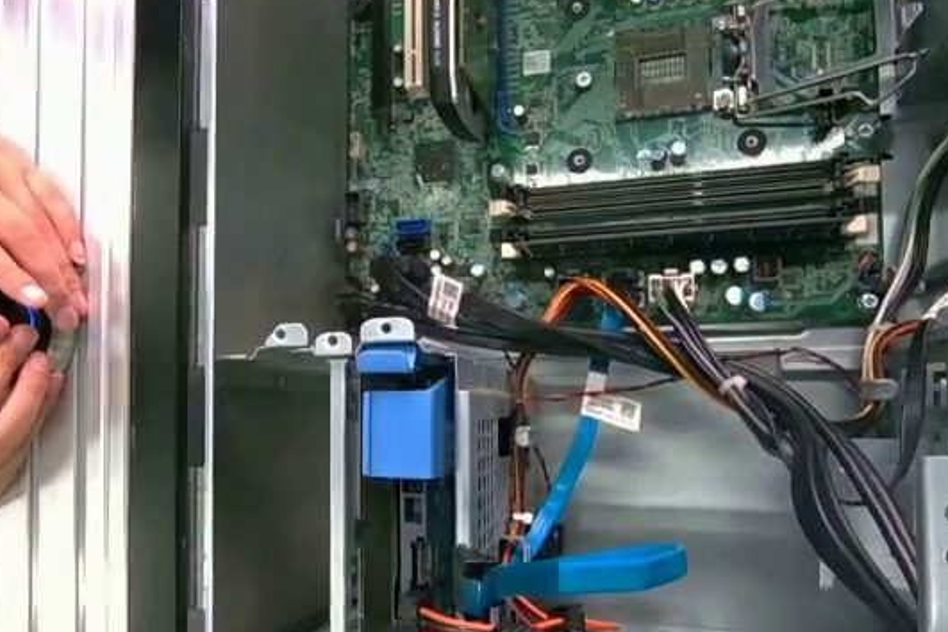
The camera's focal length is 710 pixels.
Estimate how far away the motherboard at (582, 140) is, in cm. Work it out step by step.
Real size ≈ 24.8 cm
Edge pixels: (350, 140), (886, 140)
Size in the image = 886 - 350 = 536 px
Depth = focal length · real size / size in the image = 710 · 24.8 / 536 = 32.9 cm
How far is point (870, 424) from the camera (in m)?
0.27
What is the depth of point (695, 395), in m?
0.34
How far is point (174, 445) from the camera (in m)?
0.22
